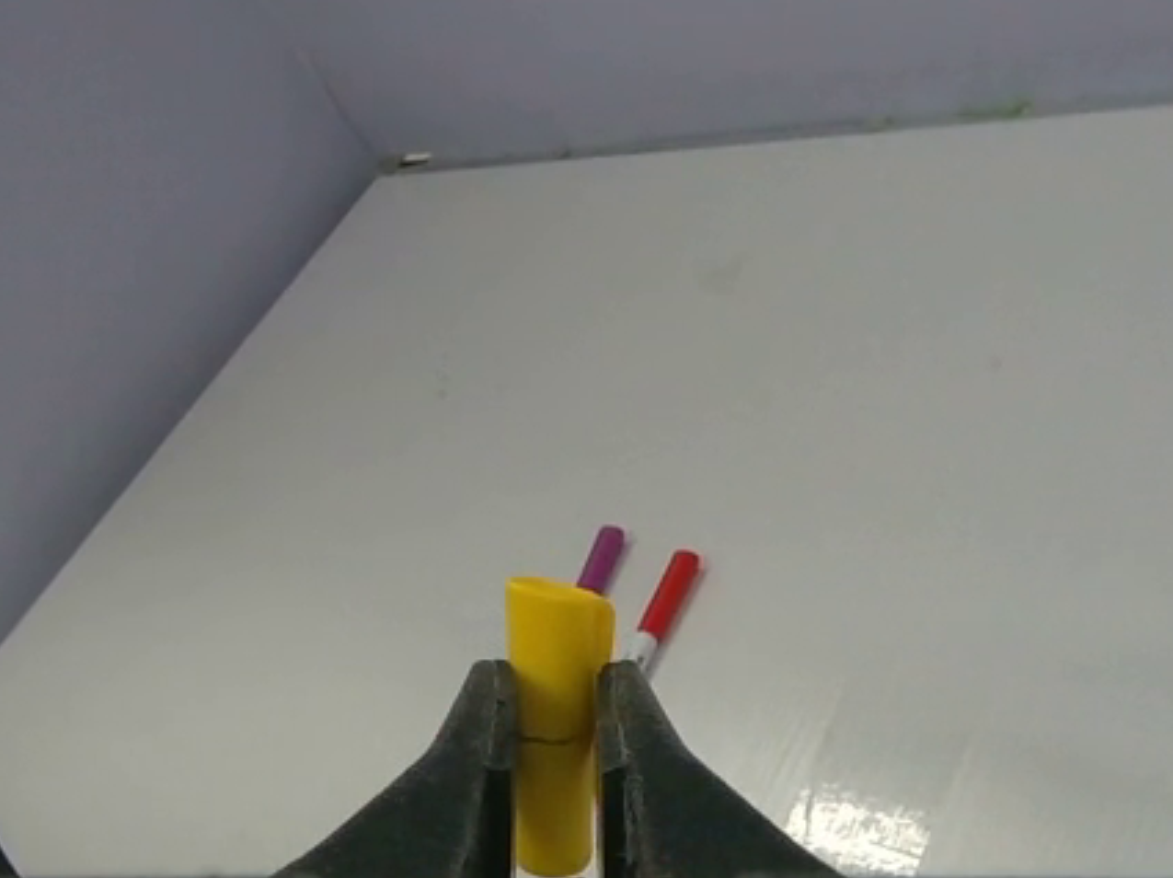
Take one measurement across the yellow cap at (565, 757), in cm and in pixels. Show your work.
Real span ~ 4.0 cm
Endpoints: (558, 584), (571, 874)
Apparent span = sqrt((571 - 558)**2 + (874 - 584)**2) = 290 px
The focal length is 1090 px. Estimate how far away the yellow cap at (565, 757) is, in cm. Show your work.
Distance = focal length * real span / apparent span = 1090 * 4.0 / 290 = 15.0 cm
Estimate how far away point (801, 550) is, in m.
0.448
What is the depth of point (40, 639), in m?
0.670
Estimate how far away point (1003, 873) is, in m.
0.338
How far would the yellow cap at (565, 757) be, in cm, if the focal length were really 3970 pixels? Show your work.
Distance = focal length * real span / apparent span = 3970 * 4.0 / 290 = 54.8 cm
